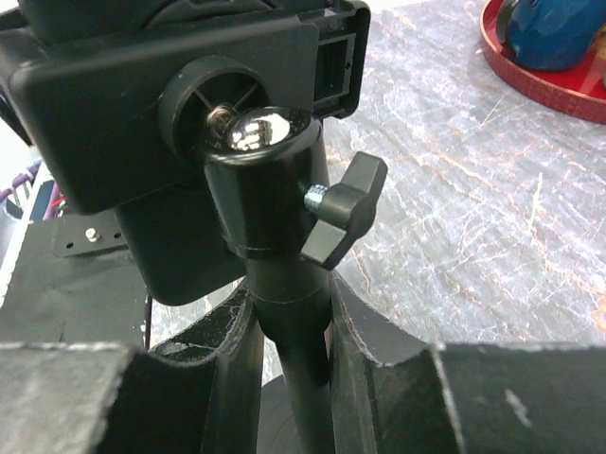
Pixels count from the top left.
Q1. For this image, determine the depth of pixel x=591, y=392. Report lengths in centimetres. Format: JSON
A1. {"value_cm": 3.2}

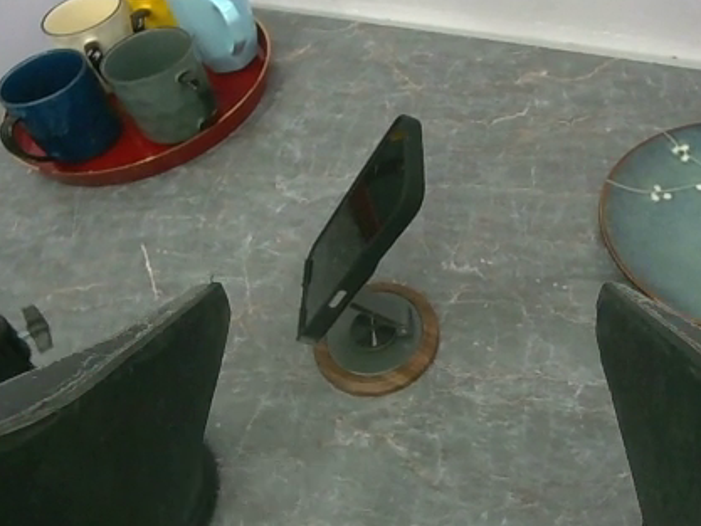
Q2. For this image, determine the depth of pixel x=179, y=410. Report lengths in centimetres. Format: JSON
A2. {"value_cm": 12.7}

